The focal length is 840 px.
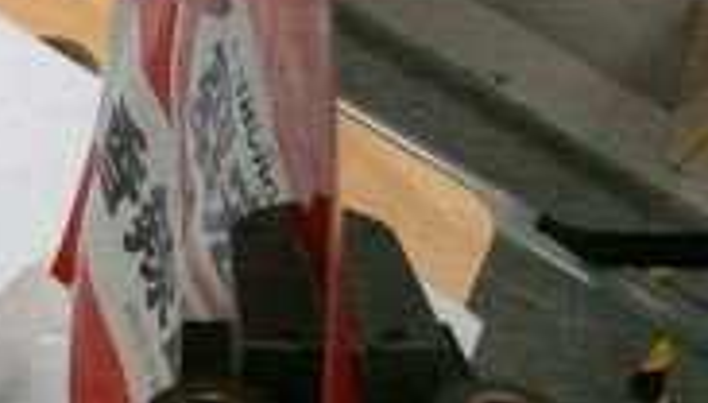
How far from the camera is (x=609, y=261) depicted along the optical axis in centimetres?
133.8

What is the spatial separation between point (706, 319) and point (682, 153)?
316 millimetres

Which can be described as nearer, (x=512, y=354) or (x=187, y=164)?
(x=187, y=164)

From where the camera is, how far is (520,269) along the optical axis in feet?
4.403

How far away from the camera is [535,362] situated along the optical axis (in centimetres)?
125.6

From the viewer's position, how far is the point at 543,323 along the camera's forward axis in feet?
4.260

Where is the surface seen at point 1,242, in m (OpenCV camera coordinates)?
(-0.151, 0.017, 0.343)

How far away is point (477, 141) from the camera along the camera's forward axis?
1429mm

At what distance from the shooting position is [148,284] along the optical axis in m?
0.168

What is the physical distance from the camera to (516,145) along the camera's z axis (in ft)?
4.784

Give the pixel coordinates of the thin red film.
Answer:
(226, 106)

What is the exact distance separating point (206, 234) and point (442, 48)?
1.435m

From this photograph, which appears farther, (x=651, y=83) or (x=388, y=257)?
(x=651, y=83)

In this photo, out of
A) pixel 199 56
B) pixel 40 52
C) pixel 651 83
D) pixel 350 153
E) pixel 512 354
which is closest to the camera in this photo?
pixel 199 56

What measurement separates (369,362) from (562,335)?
127.1 cm

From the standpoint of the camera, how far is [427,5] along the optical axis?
158.4cm

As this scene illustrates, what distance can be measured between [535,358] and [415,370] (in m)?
1.224

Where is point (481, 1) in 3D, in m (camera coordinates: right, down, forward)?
(0.233, -0.376, 1.650)
